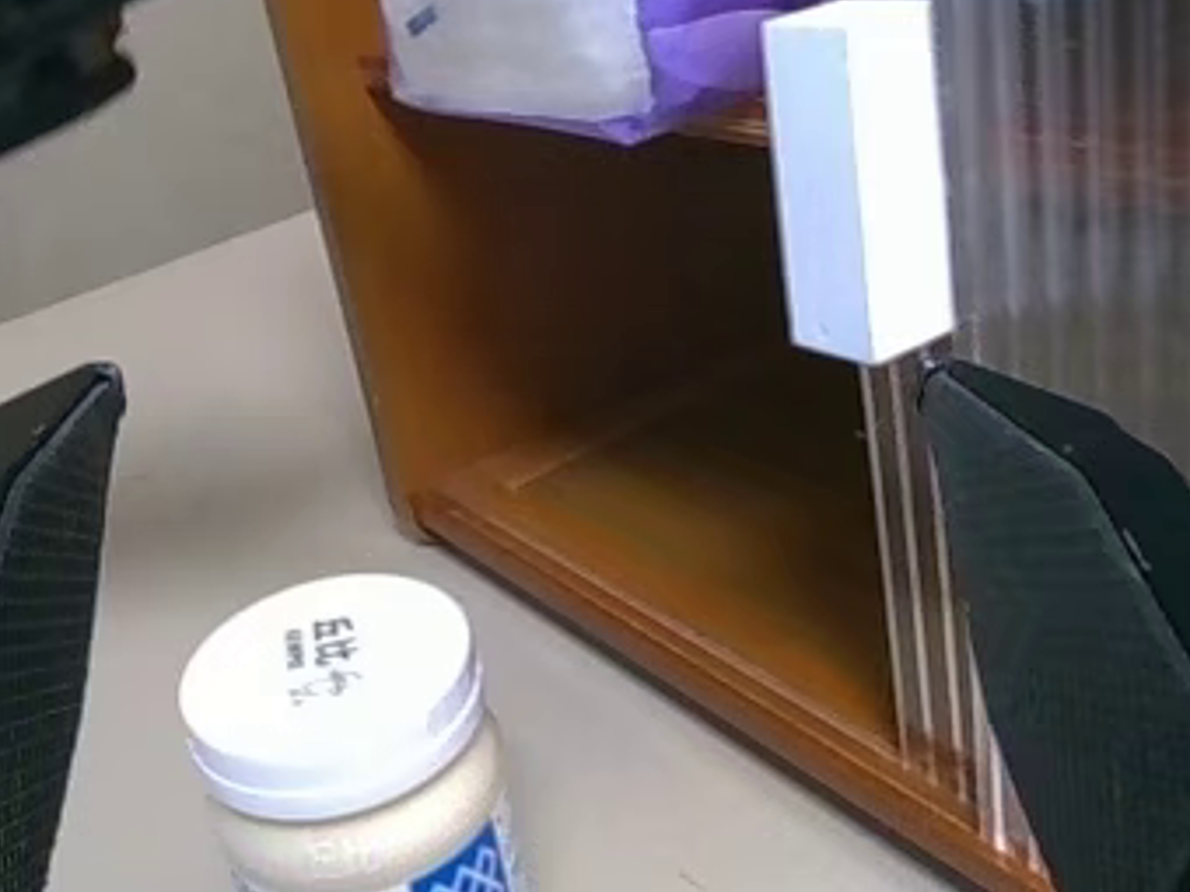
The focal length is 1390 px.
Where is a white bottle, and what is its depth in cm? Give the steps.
Pixel: (330, 701)
Endpoints: (225, 843), (500, 774)
Span in the image = √((500 − 225)² + (843 − 774)²) = 284 px
Physical span ≈ 5.1 cm
Distance from the camera = focal length × physical span ÷ span in the image = 1390 × 5.1 ÷ 284 = 25.0 cm
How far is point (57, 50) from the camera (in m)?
0.275
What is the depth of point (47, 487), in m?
0.089
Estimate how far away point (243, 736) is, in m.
0.242
